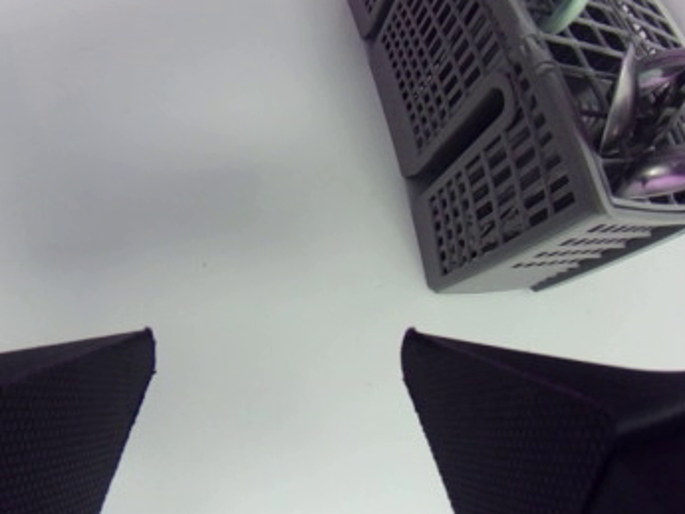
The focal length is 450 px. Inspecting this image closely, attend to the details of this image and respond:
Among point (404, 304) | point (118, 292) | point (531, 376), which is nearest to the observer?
point (531, 376)

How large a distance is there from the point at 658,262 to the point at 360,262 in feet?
0.815

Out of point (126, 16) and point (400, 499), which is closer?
point (400, 499)

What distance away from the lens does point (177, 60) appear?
222mm

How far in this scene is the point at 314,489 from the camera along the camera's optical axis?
18.1 cm

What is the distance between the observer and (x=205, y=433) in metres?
0.175

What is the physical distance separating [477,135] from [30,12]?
0.274m

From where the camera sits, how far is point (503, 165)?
0.524 feet

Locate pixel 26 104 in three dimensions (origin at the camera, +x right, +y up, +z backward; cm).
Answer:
(-16.8, 8.1, -18.9)

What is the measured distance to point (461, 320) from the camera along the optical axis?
8.82 inches

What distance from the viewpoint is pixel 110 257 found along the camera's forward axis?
0.602 ft

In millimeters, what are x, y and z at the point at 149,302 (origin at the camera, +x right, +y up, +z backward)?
(-83, -21, -184)

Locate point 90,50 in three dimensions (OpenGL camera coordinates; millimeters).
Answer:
(-141, 117, -208)

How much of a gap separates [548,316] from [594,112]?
14.6 centimetres

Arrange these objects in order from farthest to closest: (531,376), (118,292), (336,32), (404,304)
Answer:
1. (336,32)
2. (404,304)
3. (118,292)
4. (531,376)

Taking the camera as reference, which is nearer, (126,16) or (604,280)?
(126,16)

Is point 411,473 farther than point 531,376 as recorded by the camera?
Yes

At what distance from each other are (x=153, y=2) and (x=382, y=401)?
0.860 ft

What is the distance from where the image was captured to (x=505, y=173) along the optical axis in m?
0.162

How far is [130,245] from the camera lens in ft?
0.616

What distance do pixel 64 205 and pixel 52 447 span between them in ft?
0.512

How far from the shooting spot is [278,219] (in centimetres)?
21.2

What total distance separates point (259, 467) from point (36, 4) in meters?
0.300
